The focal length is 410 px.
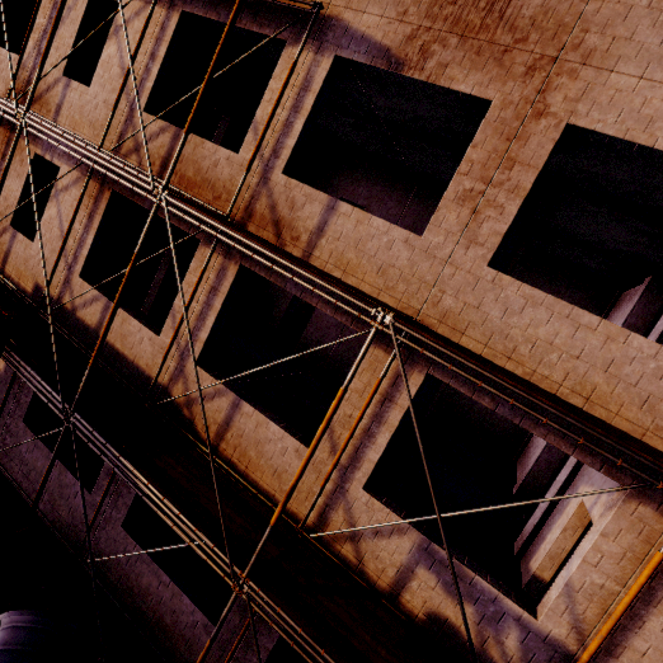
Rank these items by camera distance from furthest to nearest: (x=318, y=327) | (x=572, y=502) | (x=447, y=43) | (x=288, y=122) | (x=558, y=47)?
(x=318, y=327)
(x=572, y=502)
(x=288, y=122)
(x=447, y=43)
(x=558, y=47)

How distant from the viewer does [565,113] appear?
18.2 ft

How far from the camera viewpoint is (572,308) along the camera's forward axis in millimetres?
5463

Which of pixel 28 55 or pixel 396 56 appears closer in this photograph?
pixel 396 56

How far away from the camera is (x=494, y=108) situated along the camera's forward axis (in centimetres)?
592

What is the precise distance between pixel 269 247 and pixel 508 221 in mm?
3452

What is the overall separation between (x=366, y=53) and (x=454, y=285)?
4.21 meters

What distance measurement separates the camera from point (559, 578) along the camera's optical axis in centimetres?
566

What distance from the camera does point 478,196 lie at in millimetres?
5986

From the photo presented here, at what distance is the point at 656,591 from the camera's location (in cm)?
503

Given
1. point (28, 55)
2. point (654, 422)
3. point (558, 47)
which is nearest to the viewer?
point (654, 422)

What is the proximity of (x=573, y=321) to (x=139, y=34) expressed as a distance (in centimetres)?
1048

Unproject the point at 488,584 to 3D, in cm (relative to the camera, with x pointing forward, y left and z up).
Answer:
(582, -225, -362)

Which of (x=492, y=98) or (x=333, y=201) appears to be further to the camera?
(x=333, y=201)

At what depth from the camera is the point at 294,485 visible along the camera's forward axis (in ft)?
16.9

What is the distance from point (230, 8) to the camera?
794 cm

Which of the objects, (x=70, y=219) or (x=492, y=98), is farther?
(x=70, y=219)

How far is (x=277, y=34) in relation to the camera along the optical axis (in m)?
7.29

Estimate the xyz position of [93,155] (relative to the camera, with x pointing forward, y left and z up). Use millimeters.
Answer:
(6844, 3988, 2955)

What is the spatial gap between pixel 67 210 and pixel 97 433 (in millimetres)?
6058

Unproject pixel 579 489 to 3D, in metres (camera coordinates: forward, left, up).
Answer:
(8.07, -4.96, -3.15)

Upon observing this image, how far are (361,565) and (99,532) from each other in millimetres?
6107

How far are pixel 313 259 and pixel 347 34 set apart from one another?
12.8 ft
